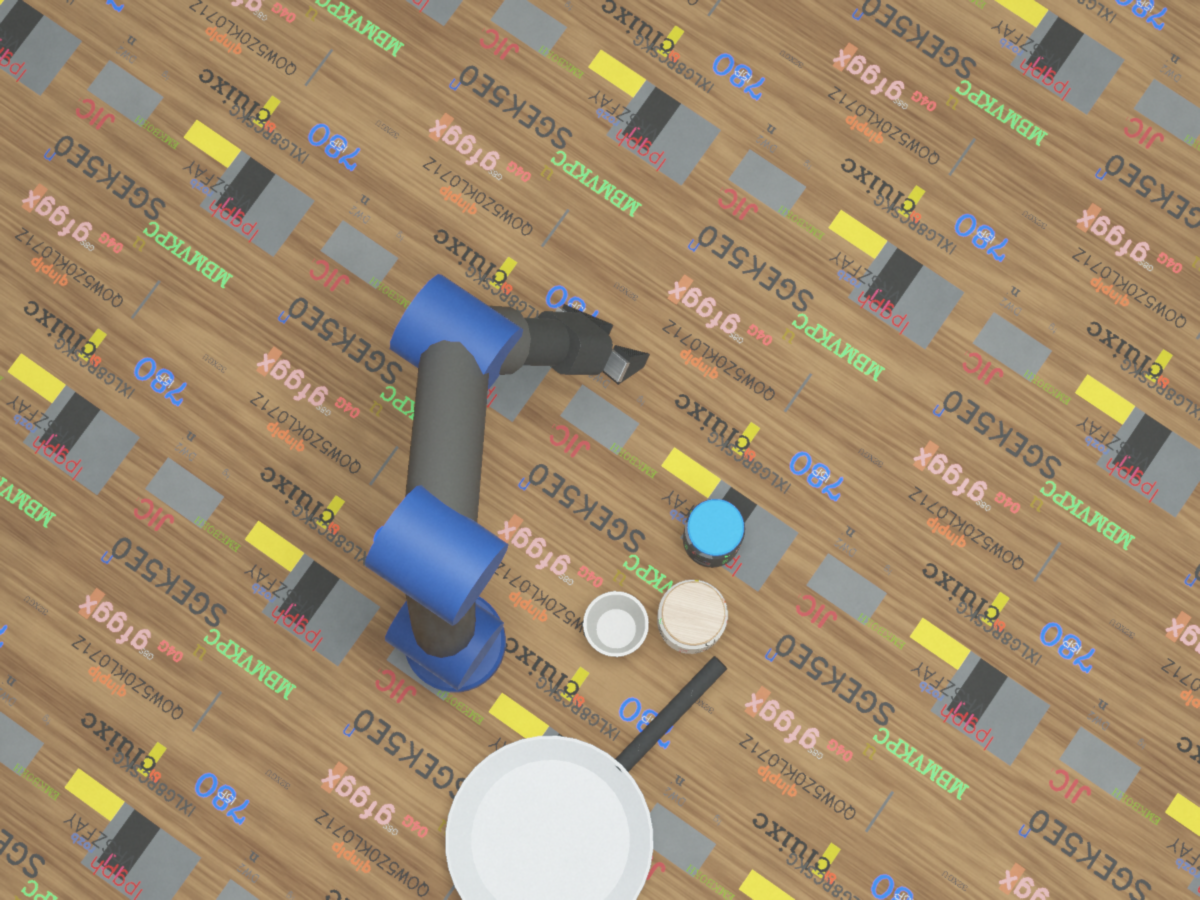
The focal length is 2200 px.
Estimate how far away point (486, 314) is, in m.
2.17
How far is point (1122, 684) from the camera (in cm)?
261.0
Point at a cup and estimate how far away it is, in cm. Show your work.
Location: (615, 624)
Opposite edges: (584, 624), (647, 624)
Size in the image = 647 - 584 = 63 px
True size ~ 7.4 cm
Distance from the camera = focal length * true size / size in the image = 2200 * 7.4 / 63 = 258.4 cm
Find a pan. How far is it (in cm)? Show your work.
Location: (560, 816)
Opposite edges: (574, 739), (639, 890)
Size in the image = sqrt((639 - 574)**2 + (890 - 739)**2) = 164 px
True size ~ 18.9 cm
Distance from the camera = focal length * true size / size in the image = 2200 * 18.9 / 164 = 253.5 cm
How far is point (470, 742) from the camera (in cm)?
260.8
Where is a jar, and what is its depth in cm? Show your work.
Location: (692, 616)
Opposite edges: (675, 649), (707, 584)
Size in the image = sqrt((707 - 675)**2 + (649 - 584)**2) = 72 px
True size ~ 8.5 cm
Distance from the camera = focal length * true size / size in the image = 2200 * 8.5 / 72 = 259.7 cm
